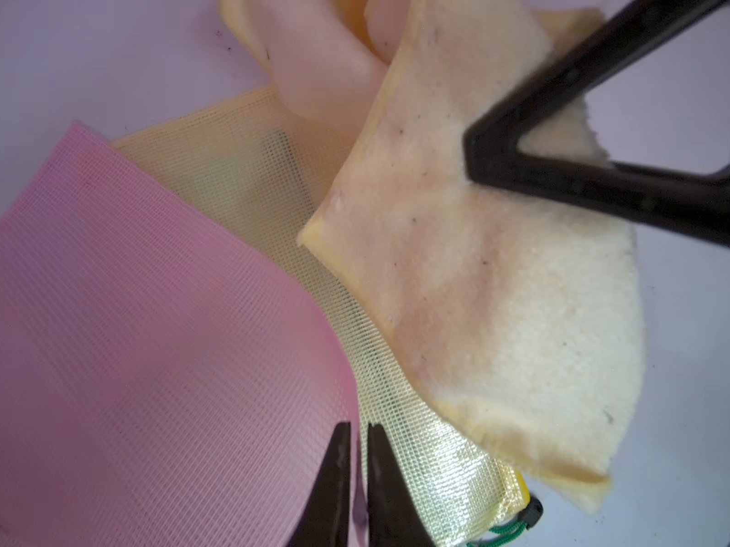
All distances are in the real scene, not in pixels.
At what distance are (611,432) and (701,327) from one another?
211mm

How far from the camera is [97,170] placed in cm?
22.4

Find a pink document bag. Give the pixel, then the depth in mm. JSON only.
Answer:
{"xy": [130, 331], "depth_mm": 214}

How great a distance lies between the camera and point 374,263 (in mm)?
126

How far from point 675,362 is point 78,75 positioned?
49.7cm

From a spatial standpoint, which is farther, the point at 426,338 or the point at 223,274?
the point at 223,274

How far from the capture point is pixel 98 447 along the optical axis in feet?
0.679

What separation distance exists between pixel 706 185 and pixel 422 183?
0.070 m

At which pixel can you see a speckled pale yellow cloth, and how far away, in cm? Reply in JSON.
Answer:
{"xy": [485, 307], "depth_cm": 10.6}

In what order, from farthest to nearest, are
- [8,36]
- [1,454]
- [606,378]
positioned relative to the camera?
[8,36] → [1,454] → [606,378]

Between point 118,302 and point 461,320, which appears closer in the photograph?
point 461,320

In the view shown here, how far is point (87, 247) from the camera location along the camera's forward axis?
0.717 feet

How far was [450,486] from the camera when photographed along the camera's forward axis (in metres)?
0.215

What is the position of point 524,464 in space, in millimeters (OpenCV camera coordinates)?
(56, 63, 111)

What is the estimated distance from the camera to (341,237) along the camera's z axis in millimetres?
129

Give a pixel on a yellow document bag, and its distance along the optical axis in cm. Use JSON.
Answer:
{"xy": [248, 165], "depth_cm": 22.9}

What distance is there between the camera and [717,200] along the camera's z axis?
2.74 inches

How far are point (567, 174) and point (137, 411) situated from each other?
0.901ft

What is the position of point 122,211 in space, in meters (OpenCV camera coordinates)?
(-0.182, -0.044, 0.222)

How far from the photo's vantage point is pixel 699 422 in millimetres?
229
